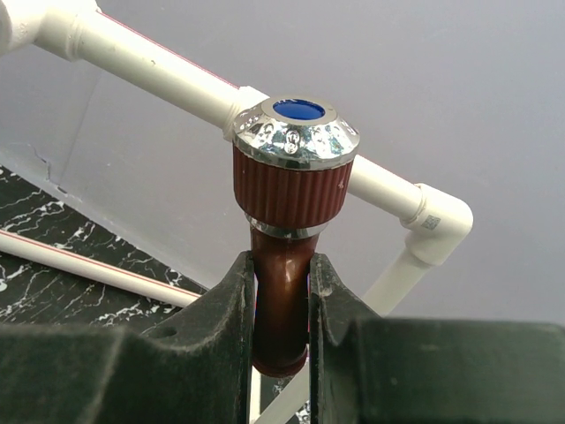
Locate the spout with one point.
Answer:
(283, 291)

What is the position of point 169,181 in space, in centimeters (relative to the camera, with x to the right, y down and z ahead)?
(-17.1, -4.6, 59.7)

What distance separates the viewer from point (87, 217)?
2.059 feet

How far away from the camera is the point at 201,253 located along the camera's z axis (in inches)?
25.00

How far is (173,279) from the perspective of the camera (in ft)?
2.02

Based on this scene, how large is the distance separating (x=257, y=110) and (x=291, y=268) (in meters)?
0.05

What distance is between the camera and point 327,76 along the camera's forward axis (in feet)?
1.61

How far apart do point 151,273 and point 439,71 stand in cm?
49.9

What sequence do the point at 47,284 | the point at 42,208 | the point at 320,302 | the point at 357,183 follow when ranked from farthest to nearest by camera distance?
the point at 42,208, the point at 47,284, the point at 357,183, the point at 320,302

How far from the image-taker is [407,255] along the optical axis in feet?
0.92

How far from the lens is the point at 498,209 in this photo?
509 mm

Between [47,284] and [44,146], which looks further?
[44,146]

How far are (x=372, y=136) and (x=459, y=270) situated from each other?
24.4cm

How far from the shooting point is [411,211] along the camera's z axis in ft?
0.82

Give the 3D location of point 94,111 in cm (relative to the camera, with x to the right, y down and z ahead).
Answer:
(-27.5, -14.7, 57.9)

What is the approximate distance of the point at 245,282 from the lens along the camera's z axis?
0.11 metres

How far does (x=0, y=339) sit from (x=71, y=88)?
25.11 inches

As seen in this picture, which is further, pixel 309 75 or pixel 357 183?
pixel 309 75
